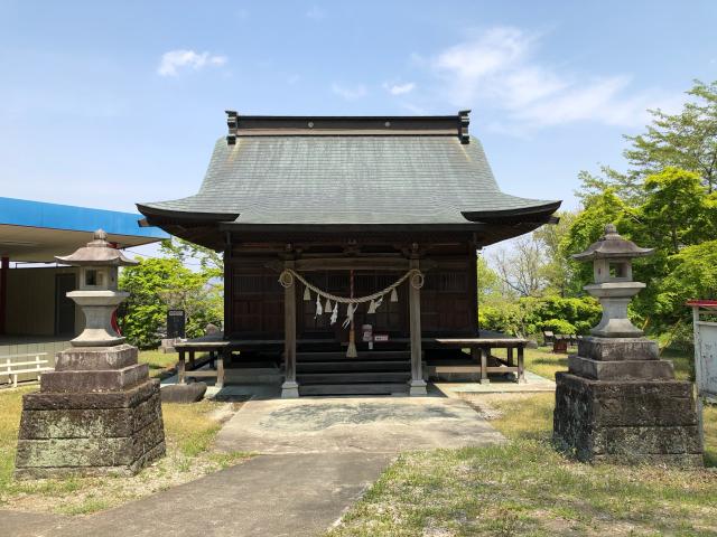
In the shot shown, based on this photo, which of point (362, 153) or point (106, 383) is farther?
point (362, 153)

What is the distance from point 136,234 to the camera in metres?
17.0

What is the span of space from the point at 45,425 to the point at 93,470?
763 mm

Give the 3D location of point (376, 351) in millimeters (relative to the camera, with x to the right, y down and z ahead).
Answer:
(475, 2143, 12219)

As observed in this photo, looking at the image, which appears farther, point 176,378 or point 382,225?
point 176,378

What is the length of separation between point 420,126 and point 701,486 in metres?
13.4

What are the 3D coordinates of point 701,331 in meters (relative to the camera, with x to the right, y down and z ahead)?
(7.03, 1.30, 9.74)

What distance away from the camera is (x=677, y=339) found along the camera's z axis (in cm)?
1298

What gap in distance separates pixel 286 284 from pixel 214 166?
6.39m

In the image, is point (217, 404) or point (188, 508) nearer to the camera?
point (188, 508)

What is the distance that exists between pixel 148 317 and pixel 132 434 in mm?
15960

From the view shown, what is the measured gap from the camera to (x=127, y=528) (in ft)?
13.4

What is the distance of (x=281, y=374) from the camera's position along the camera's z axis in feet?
40.7

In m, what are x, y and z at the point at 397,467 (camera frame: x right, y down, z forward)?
(0.47, 2.39, 5.73)

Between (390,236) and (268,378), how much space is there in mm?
5407

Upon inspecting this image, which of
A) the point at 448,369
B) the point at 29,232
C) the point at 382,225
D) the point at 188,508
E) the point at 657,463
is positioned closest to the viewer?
the point at 188,508

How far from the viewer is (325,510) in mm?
4406

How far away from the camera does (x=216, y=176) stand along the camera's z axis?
14180mm

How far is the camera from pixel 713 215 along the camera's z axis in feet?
41.1

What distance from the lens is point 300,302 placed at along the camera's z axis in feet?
41.7

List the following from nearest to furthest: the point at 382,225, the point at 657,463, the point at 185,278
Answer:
1. the point at 657,463
2. the point at 382,225
3. the point at 185,278

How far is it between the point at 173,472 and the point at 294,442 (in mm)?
1982

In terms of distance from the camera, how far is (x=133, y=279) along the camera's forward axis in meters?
20.1
